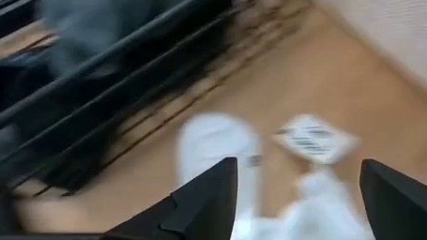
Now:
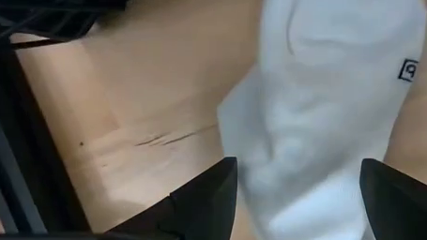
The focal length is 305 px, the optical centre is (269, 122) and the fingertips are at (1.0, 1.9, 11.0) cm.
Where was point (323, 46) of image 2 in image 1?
[212, 159]
